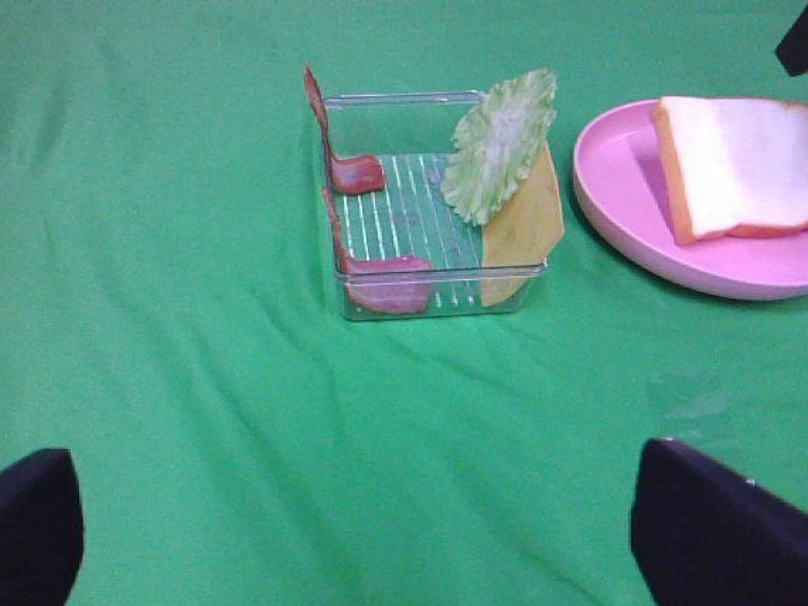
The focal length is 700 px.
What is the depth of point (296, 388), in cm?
42.4
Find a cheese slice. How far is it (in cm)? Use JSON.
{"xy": [527, 241], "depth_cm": 45.0}
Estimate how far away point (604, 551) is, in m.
0.37
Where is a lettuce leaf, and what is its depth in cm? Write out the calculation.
Location: (510, 143)
Edge pixels: (457, 215), (537, 68)
Span in pixels = √((537 − 457)² + (215 − 68)²) = 167 px
Physical span ≈ 11.6 cm
Depth = focal length × physical span ÷ span in pixels = 700 × 11.6 ÷ 167 = 48.6 cm
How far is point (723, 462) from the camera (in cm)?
40.4
